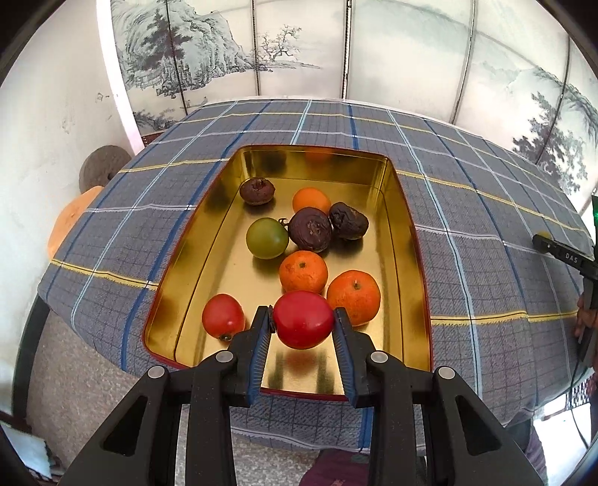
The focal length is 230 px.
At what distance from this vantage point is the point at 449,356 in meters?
0.145

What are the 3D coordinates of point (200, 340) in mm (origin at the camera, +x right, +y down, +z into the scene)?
(-78, 69, 160)

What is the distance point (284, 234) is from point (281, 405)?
0.131 m

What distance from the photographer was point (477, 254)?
20.7 centimetres

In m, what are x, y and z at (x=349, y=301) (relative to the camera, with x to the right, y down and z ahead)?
(0.033, 0.032, 0.149)

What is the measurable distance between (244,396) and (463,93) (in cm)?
111.6

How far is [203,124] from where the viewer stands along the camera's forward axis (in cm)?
42.9

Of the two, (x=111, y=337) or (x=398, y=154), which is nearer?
(x=111, y=337)

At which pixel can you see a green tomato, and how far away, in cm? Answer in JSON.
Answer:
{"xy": [266, 238], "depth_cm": 18.1}

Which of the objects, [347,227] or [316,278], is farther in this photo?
[347,227]

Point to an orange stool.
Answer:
[69, 221]

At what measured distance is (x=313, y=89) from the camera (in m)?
0.824

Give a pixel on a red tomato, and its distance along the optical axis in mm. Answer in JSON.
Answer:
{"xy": [303, 319], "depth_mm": 104}

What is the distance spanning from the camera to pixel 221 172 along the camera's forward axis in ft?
0.678

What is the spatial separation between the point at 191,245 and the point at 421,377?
17.8 cm

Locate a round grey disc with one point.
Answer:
(103, 172)

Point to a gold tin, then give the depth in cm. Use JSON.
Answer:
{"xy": [396, 209], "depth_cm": 20.1}

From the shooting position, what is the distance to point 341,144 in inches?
13.45

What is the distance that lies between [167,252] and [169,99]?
1406 millimetres

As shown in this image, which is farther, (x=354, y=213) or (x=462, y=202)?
(x=462, y=202)

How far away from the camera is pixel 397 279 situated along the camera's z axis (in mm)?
189

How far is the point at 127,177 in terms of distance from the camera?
31.4 centimetres
